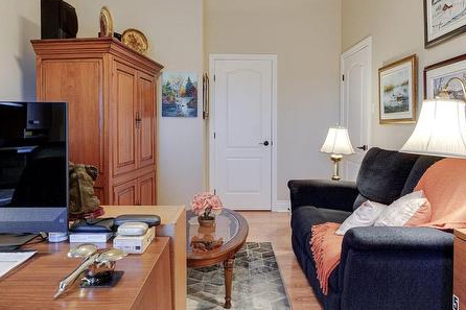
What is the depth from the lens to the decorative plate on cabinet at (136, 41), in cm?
341.6
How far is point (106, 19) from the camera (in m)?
2.650
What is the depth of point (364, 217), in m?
2.043
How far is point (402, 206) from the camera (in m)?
1.744
